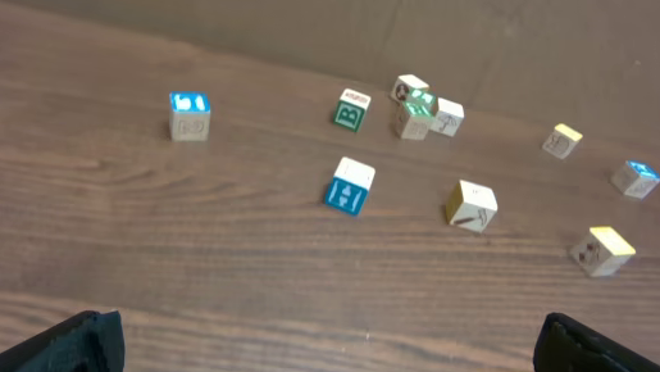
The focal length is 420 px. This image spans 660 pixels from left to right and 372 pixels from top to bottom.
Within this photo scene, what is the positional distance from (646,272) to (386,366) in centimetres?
30.4

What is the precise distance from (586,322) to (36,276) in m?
0.371

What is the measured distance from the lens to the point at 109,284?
0.761 feet

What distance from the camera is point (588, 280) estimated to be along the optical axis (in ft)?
1.184

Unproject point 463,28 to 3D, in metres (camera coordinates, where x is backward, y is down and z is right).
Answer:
(-0.528, -0.197, 0.166)

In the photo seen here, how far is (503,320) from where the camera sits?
11.57 inches

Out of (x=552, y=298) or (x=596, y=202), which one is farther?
(x=596, y=202)

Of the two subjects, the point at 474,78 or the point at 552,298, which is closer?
the point at 552,298

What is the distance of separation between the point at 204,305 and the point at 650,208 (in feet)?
1.721

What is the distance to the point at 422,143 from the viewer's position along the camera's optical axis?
0.473 meters

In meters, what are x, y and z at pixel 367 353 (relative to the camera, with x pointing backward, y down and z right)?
(-0.244, 0.098, 0.022)

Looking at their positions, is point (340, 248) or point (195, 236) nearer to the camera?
point (195, 236)

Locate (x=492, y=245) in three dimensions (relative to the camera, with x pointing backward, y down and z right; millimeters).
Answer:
(-360, 51, 139)

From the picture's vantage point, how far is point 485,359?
0.263m

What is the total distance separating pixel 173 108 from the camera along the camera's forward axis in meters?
0.338

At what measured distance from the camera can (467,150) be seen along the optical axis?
48.9 cm

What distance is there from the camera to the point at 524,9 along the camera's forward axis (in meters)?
0.517

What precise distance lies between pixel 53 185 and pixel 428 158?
34.3 cm

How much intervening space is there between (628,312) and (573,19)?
1.206 feet

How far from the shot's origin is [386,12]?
1.669ft

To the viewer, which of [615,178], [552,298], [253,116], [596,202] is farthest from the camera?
[615,178]

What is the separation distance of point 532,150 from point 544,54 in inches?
5.19

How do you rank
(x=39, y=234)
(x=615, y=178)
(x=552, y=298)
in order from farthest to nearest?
(x=615, y=178) > (x=552, y=298) > (x=39, y=234)
